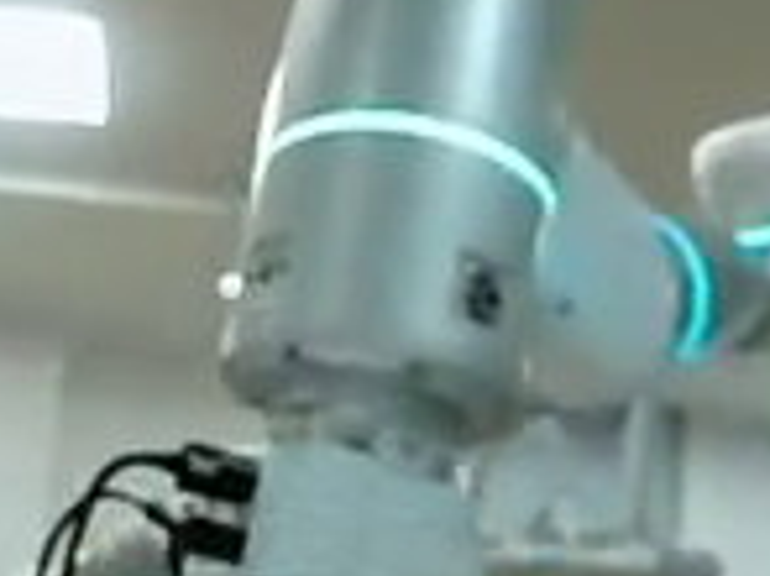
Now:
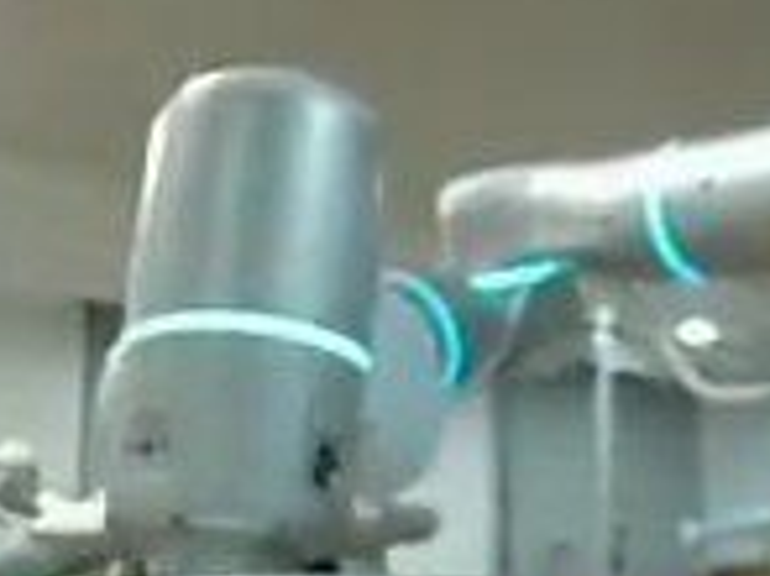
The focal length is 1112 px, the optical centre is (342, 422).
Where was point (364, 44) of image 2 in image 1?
[646, 88]
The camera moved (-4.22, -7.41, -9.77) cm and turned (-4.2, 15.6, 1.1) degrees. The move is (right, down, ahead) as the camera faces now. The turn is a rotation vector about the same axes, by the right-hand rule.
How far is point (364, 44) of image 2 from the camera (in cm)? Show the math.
Match in image 1: (646, 88)
Lens distortion: too large to triangulate
Depth ≈ 311.9 cm
